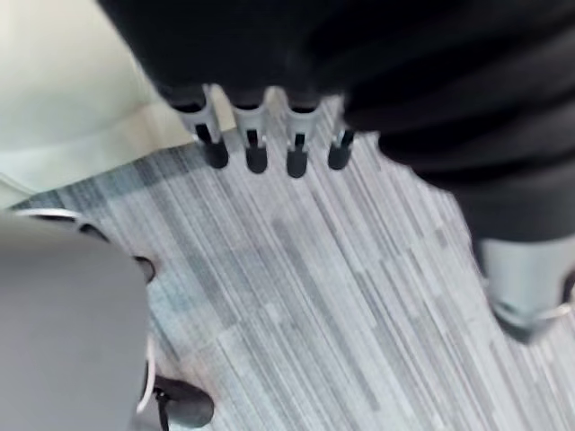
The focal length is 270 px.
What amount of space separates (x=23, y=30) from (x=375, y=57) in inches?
12.19

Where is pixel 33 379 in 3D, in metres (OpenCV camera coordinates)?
(-0.105, 0.062, 0.107)

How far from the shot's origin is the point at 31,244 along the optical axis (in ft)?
0.43

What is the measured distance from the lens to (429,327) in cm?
77.9

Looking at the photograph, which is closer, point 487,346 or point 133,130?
point 133,130

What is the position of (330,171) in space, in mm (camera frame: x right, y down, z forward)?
(97, -143, 734)

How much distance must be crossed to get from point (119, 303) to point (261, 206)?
1.679 feet

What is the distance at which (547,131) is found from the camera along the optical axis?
0.09 metres

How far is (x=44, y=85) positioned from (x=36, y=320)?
0.25 metres

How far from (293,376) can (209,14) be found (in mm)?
695

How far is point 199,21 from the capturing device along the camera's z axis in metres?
0.09

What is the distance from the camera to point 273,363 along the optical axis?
0.62 metres

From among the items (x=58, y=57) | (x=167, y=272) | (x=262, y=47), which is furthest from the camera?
(x=167, y=272)

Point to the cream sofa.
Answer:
(73, 91)

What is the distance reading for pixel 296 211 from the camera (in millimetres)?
687

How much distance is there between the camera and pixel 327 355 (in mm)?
670

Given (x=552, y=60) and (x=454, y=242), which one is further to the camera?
(x=454, y=242)

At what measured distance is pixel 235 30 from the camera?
0.09 meters
